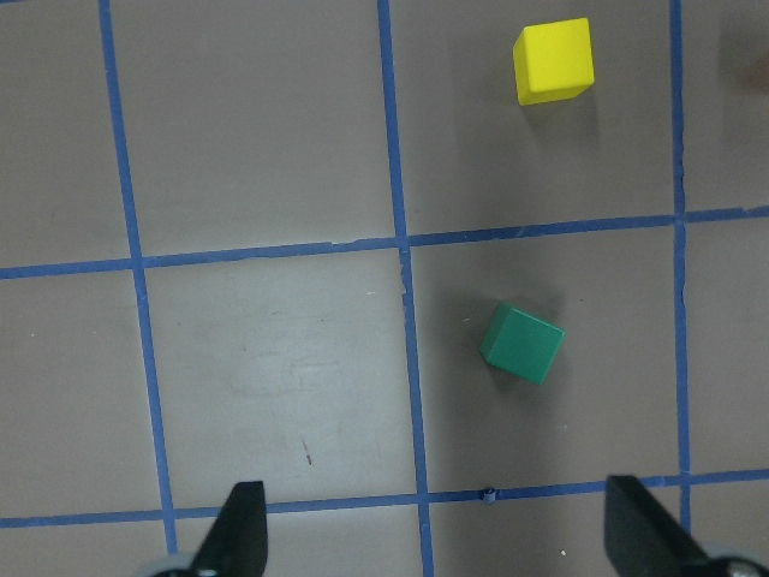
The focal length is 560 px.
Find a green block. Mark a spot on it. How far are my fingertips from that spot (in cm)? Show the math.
Where the fingertips would meet: pixel (430, 490), depth ≈ 16.0 cm
Green block: pixel (523, 343), depth ≈ 44.7 cm
Forward = object depth - fingertip depth = 44.7 - 16.0 = 28.7 cm
Right of the fingertips ≈ 9.6 cm
Down from the fingertips ≈ -1.5 cm
Straight-line distance = √(forward² + right² + down²) = √(28.7² + 9.6² + (-1.5)²) = 30.3 cm
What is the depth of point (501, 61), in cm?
47.4
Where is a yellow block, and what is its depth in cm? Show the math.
Pixel: (554, 61)
Edge pixels: (513, 67), (592, 56)
Apparent size = √((592 - 513)² + (67 - 56)²) = 80 px
Actual size ≈ 6.4 cm
Distance from the camera = focal length · actual size / apparent size = 560 · 6.4 / 80 = 44.8 cm
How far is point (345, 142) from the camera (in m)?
0.484
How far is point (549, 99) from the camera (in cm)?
45.9
